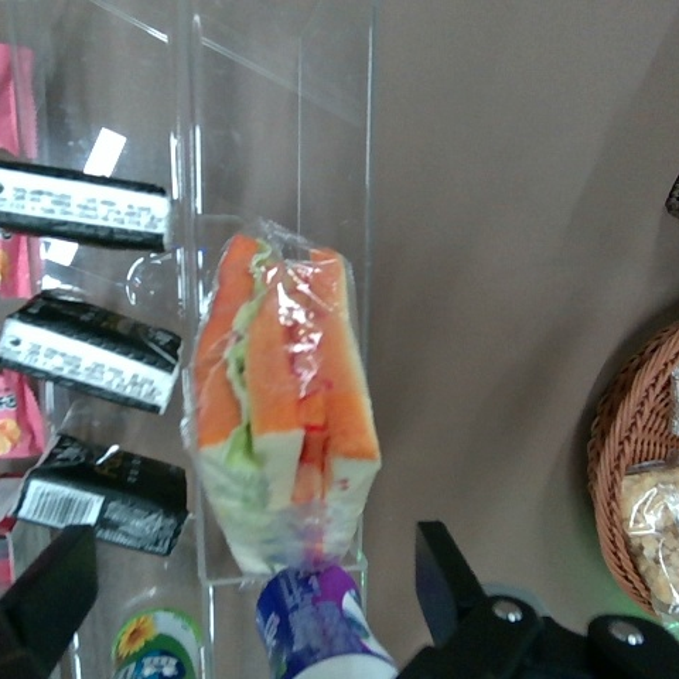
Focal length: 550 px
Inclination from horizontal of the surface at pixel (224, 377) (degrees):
66 deg
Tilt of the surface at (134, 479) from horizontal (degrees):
87 deg
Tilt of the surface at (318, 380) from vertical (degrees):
30 deg
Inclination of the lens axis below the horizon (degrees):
72 deg
